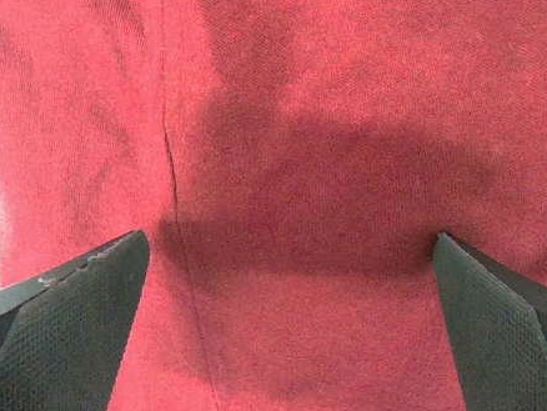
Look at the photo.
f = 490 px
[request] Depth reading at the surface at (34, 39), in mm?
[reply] 152 mm or so.
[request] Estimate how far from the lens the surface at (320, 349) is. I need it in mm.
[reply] It's roughly 162 mm from the lens.
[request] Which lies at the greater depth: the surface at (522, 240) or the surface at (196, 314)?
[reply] The more distant is the surface at (196, 314).
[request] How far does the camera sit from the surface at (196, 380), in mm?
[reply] Close to 183 mm.
